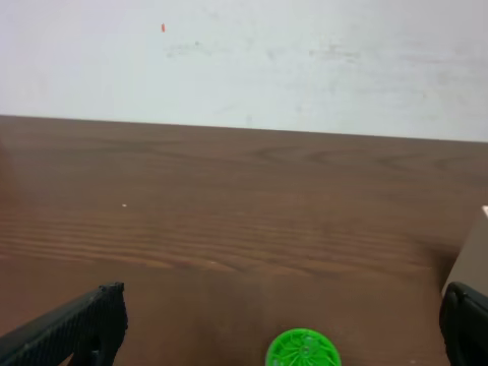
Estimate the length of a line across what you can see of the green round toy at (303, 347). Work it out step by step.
Real size ≈ 4.7 cm
Edges: (268, 347), (334, 347)
Size in the image = 334 − 268 = 66 px
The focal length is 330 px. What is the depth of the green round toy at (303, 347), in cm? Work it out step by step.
Depth = focal length × real size / size in the image = 330 × 4.7 / 66 = 23.5 cm
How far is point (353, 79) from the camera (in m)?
0.553
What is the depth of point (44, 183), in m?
0.430
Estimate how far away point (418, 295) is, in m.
0.308
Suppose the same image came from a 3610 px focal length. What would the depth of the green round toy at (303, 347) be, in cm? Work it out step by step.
Depth = focal length × real size / size in the image = 3610 × 4.7 / 66 = 257.1 cm
